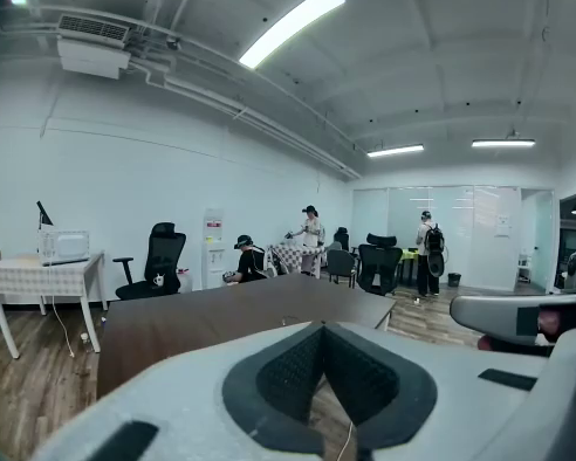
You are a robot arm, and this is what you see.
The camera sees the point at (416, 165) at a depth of 344.9 centimeters.
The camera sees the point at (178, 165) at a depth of 219.7 centimeters.
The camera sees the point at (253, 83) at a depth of 223.8 centimeters.
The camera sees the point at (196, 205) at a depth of 238.5 centimeters.
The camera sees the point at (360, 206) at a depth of 455.8 centimeters.
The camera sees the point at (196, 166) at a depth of 235.6 centimeters.
